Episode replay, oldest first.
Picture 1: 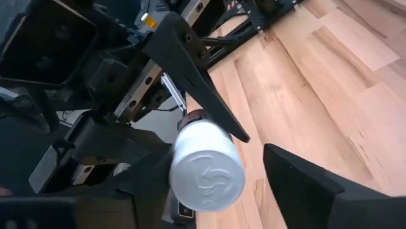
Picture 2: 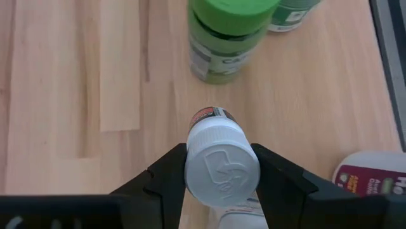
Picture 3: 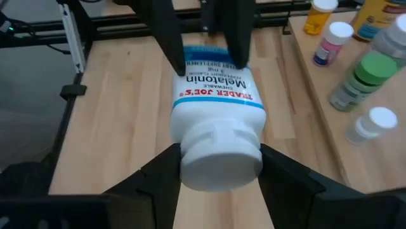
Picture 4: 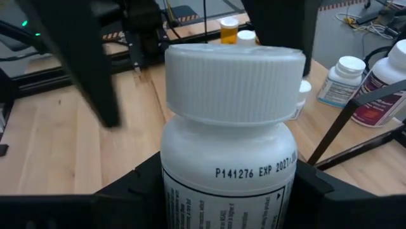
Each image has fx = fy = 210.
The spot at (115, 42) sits 25.8 inches from the camera.
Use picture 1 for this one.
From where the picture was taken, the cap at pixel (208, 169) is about 3.3 inches away.
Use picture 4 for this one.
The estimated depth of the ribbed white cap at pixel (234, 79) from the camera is 2.1 inches.
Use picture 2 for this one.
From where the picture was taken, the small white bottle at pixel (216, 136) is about 3.5 inches away.
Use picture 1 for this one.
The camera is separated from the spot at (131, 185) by 2.5 inches.
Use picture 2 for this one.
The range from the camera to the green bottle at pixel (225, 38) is 4.2 inches.
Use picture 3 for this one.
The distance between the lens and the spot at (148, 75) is 19.2 inches.
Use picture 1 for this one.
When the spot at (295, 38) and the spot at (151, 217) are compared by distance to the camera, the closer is the spot at (151, 217).
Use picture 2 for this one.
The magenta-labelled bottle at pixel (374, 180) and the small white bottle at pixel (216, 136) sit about 4.9 inches from each other.
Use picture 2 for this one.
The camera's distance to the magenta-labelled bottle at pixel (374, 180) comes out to 5.4 inches.
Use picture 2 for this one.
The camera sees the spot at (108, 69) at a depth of 8.9 inches.
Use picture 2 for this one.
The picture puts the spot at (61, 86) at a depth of 8.7 inches.
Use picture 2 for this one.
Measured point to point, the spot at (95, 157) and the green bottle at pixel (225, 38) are 7.1 inches apart.
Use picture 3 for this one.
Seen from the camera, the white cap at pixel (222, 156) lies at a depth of 3.2 inches.
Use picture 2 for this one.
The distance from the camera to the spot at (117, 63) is 8.9 inches.
